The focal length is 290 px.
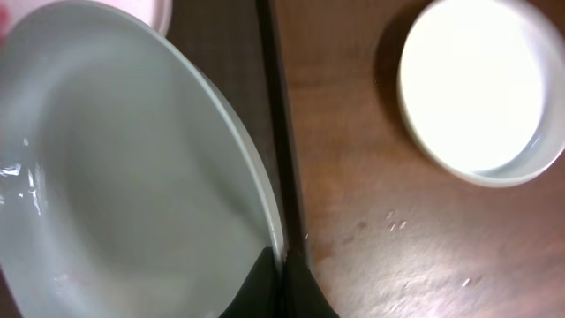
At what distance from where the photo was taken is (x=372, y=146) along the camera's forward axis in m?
0.272

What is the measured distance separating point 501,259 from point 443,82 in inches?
7.19

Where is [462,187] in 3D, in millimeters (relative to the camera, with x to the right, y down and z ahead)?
(179, 29, 280)

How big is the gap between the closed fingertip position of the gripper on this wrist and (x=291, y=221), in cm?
15.6

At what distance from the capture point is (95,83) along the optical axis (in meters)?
0.128

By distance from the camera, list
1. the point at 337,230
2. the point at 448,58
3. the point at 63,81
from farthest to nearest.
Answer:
1. the point at 448,58
2. the point at 337,230
3. the point at 63,81

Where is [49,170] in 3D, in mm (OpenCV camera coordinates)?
(-117, 6, 144)

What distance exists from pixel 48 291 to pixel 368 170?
0.242m

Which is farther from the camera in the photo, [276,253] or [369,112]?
[369,112]

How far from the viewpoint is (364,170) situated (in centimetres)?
26.7

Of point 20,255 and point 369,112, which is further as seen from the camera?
point 369,112

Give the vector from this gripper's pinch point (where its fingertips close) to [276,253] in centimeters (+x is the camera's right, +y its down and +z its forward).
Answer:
(-0.1, -0.6, -0.8)

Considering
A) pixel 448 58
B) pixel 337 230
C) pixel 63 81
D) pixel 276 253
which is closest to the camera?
pixel 276 253

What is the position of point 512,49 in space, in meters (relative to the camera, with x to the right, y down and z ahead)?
(0.254, -0.118, 0.310)

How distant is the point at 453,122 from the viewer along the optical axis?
28.7 centimetres

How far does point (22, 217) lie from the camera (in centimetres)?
14.3

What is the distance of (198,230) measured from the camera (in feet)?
0.428

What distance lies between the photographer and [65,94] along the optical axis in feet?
0.437

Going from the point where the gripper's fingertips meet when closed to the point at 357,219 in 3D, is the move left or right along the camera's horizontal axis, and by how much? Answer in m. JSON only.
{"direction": "right", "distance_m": 0.071}

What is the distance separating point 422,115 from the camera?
282mm

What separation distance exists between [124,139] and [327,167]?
0.174 m

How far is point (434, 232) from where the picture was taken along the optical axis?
268 millimetres

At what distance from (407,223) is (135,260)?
0.746 feet

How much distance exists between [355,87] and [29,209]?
10.24 inches

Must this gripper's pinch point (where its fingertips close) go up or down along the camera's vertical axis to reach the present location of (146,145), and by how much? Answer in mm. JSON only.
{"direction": "up", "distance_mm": 41}

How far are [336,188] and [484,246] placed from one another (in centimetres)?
15.7

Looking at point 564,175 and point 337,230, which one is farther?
point 564,175
